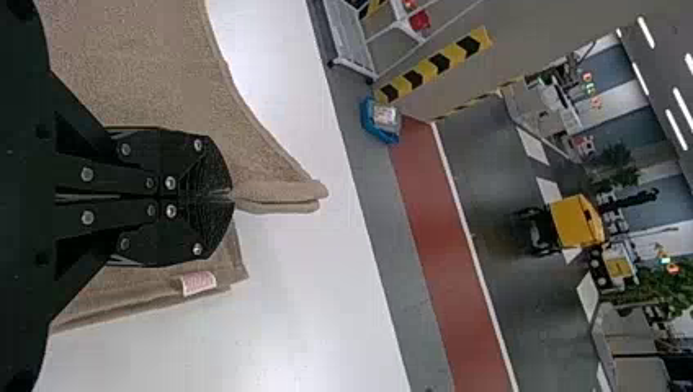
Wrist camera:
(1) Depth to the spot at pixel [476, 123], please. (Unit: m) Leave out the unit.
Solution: 4.32
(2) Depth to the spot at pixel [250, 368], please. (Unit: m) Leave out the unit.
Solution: 0.32
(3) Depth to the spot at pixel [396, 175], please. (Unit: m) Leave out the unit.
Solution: 2.36
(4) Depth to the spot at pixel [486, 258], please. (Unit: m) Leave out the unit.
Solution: 3.12
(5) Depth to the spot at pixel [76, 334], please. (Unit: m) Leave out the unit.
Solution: 0.24
